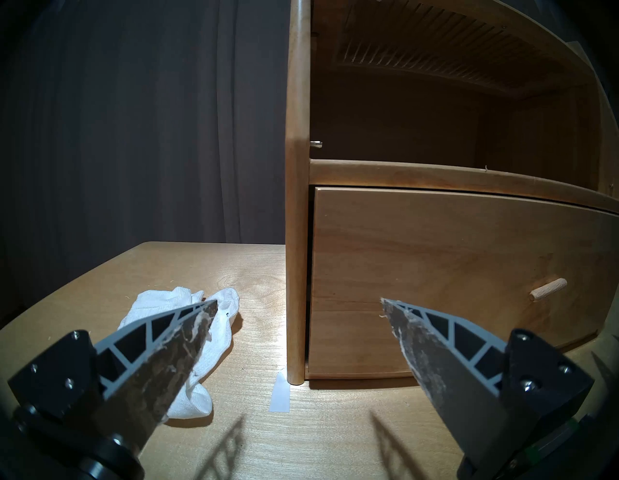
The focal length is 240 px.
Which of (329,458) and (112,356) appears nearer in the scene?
(112,356)

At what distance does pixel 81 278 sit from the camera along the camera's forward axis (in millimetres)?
309

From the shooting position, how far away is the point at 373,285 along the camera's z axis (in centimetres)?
14.6

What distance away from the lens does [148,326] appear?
0.237ft

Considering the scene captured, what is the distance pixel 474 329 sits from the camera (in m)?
0.07

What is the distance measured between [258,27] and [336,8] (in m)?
0.93

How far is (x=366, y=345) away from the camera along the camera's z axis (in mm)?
163

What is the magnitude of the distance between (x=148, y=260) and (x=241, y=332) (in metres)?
0.27

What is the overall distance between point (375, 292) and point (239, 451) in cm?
13.1

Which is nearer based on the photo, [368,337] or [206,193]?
[368,337]

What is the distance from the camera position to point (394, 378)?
181mm

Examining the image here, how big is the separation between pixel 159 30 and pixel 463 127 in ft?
3.95

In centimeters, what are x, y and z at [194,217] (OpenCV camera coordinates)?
(-49.0, -9.2, 100.8)

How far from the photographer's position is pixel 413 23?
0.20 meters

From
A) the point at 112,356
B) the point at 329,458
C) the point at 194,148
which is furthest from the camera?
the point at 194,148

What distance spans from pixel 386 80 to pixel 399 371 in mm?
484

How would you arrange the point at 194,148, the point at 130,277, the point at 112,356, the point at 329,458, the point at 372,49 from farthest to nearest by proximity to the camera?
the point at 194,148 > the point at 130,277 > the point at 372,49 > the point at 329,458 > the point at 112,356

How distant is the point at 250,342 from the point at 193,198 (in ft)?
3.02

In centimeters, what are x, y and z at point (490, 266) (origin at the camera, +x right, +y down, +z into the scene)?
(12.2, 1.8, 14.2)

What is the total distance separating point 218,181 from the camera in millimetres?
975

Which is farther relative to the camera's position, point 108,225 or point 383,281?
point 108,225

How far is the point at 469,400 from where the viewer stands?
54 millimetres

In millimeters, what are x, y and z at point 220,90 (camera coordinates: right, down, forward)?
(-343, -592, 875)
